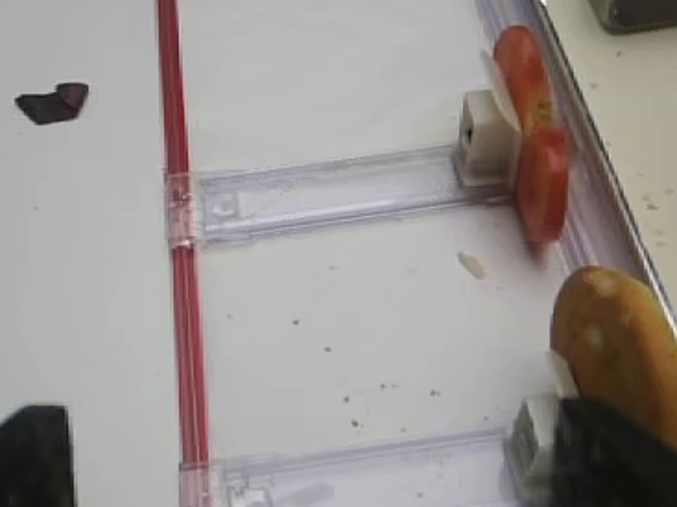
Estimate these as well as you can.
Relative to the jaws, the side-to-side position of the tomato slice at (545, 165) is 3.6 inches right.
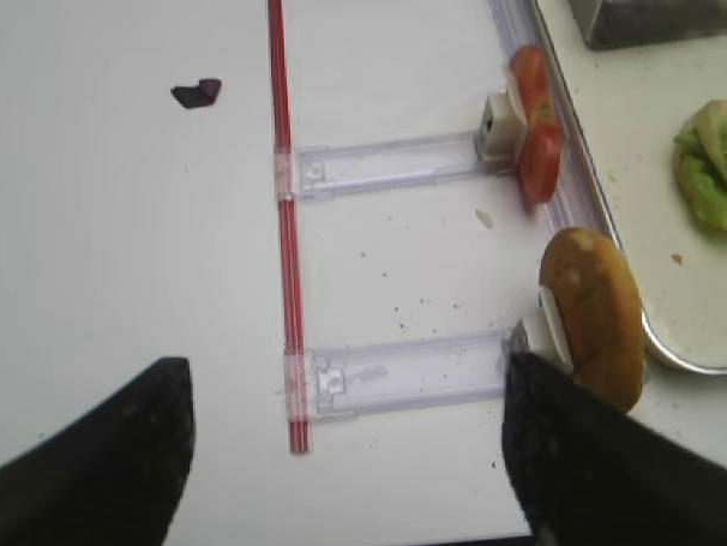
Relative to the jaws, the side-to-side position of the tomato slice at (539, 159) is 4.3 inches right.
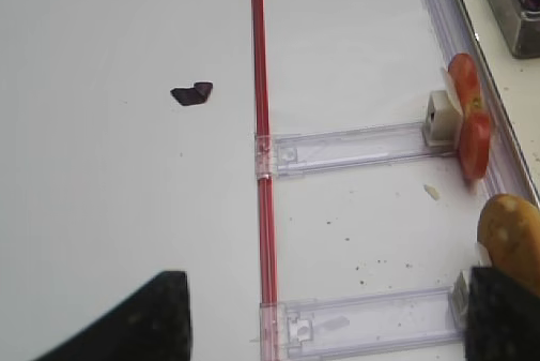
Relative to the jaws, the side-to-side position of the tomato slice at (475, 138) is 3.9 inches right.
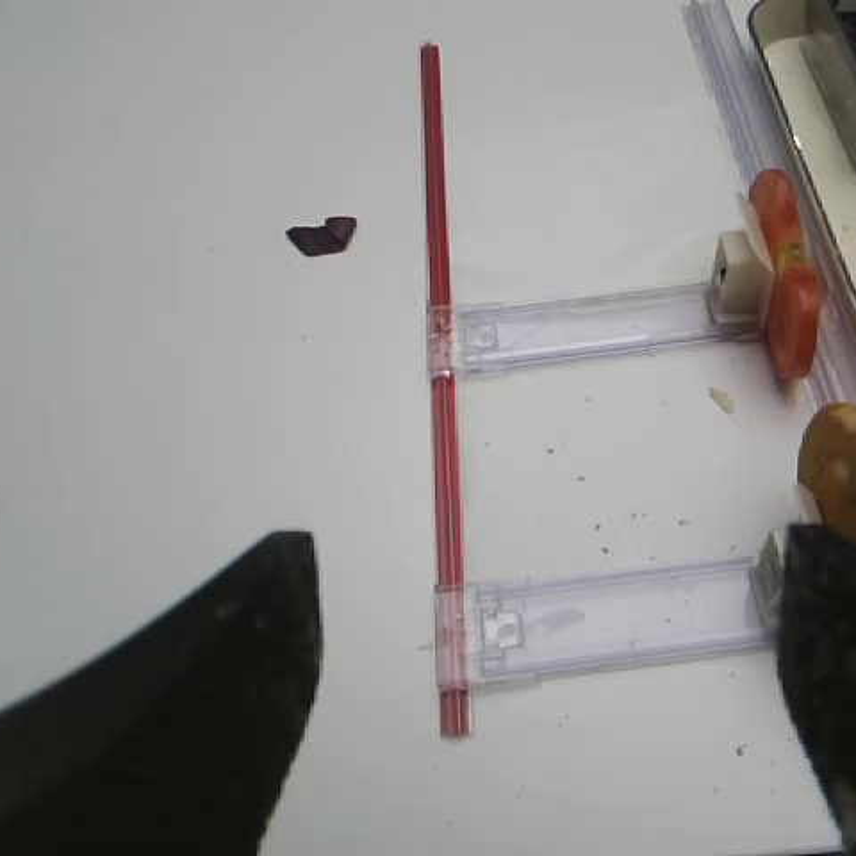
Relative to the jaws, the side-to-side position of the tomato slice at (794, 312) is 3.9 inches right.
